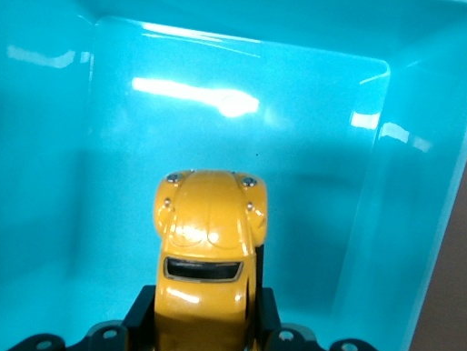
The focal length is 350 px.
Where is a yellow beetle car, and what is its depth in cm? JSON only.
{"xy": [209, 213], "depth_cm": 14.0}
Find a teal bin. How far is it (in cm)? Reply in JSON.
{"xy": [333, 85], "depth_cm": 25.5}
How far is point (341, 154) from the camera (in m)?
0.263
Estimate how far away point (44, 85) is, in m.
0.216
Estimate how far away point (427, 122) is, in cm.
19.6
